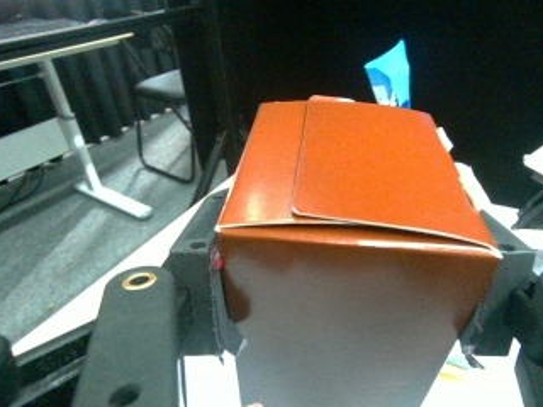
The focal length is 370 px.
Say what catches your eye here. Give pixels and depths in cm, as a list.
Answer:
- brown carton [348, 255]: 7.1 cm

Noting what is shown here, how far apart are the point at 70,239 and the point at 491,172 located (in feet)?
5.306

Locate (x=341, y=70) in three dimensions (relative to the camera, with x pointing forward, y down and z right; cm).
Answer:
(132.4, -48.5, 25.8)

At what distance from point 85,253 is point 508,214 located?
147.1 centimetres

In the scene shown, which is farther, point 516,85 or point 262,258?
point 516,85

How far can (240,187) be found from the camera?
8.3 centimetres

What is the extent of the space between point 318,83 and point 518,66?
0.683 metres

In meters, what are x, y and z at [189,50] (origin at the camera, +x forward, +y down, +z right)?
(1.416, -0.579, -0.307)

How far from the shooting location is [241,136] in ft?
5.443

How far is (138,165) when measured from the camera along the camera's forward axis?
2.088 metres

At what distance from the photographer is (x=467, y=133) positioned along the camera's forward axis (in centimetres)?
112.5

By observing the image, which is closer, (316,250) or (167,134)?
(316,250)

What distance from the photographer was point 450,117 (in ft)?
3.732

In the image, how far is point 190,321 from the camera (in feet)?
0.265

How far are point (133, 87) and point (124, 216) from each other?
1.072 m

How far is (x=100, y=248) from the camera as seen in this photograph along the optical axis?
1.520 metres

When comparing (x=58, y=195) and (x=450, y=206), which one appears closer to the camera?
(x=450, y=206)

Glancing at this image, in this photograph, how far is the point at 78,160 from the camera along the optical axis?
5.660ft
